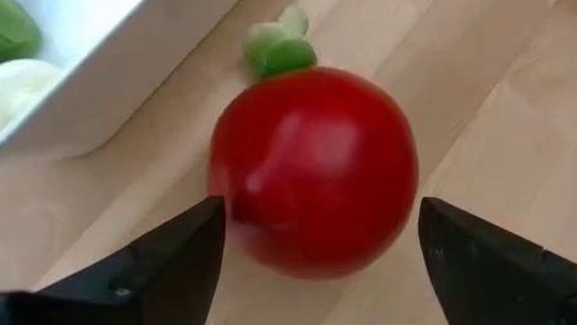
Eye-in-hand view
the point at (x=231, y=71) → the glossy red apple seen at (x=314, y=169) length: 7.7 cm
range offset the point at (x=231, y=71) behind the glossy red apple seen at (x=314, y=169): 5.9 cm
the point at (x=478, y=204) to the point at (x=366, y=242) dist: 9.4 cm
